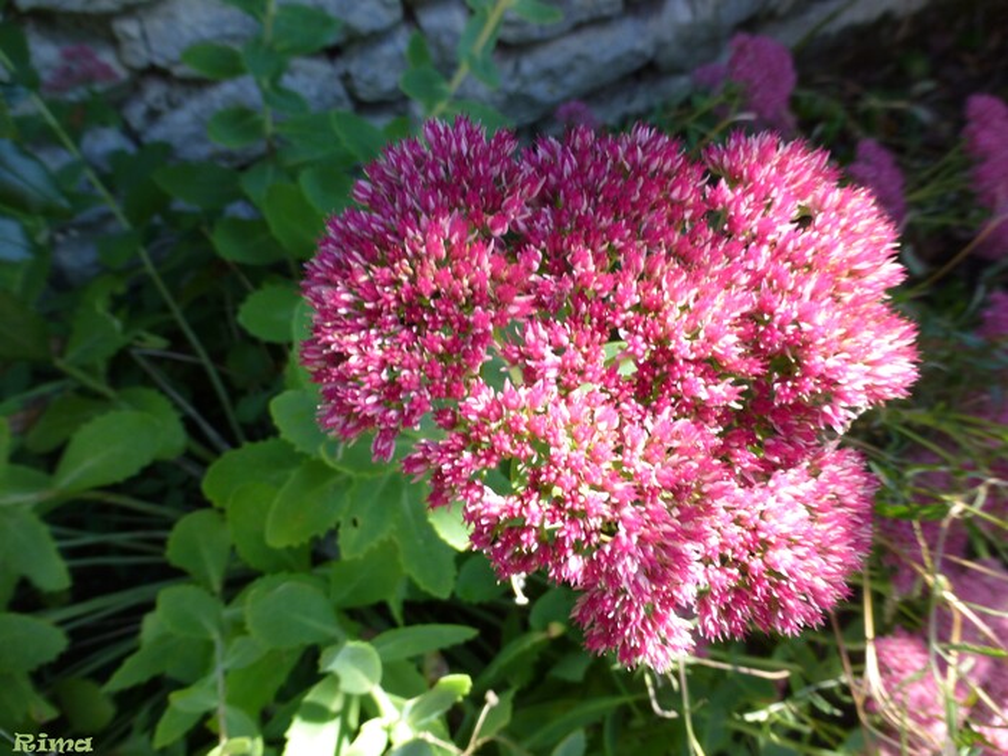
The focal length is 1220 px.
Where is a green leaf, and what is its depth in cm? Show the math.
Pixel: (422, 545)
Opposite edges: (401, 488), (442, 598)
Apparent size = √((442 − 401)² + (598 − 488)²) = 117 px
Real size ≈ 3.6 cm
Depth = focal length × real size / apparent size = 1220 × 3.6 / 117 = 37.5 cm
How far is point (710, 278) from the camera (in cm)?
33.2
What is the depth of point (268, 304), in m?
0.41
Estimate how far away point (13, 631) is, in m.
0.38
